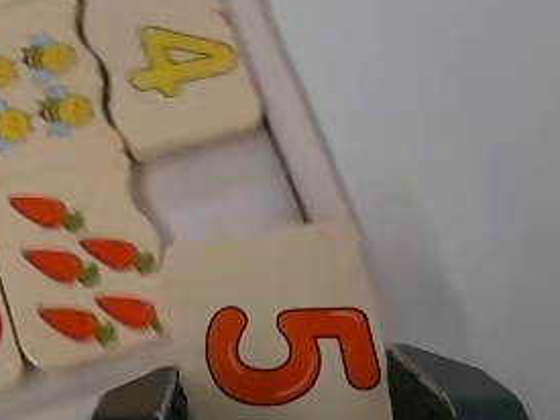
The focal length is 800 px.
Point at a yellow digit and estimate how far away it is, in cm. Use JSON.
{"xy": [202, 58], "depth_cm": 15.7}
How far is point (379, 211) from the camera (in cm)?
15.4
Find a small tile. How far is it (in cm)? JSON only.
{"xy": [76, 251], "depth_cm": 14.4}
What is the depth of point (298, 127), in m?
0.156
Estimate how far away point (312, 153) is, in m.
0.155
